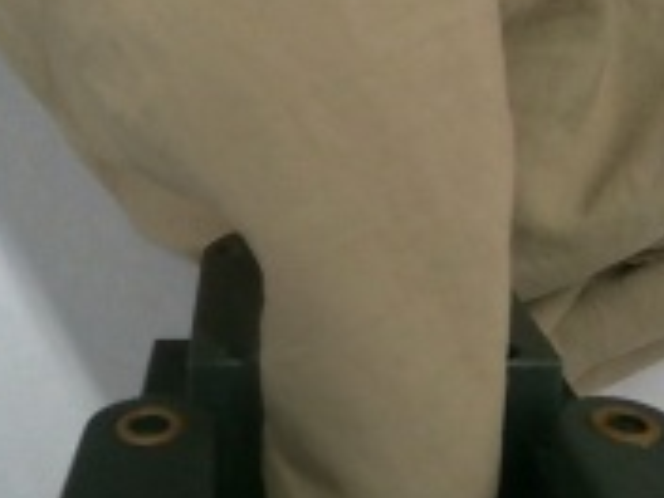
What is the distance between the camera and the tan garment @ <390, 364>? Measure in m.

It's roughly 0.067 metres from the lens.

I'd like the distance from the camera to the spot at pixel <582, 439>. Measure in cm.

That's 7.2 centimetres.

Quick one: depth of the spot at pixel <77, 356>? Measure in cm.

Estimated at 12.8 centimetres.

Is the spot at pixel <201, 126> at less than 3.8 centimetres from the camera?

No

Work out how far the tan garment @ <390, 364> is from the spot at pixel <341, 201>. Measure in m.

Somewhere around 0.014 metres.

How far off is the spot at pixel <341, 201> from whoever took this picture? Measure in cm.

The depth is 6.8 centimetres.

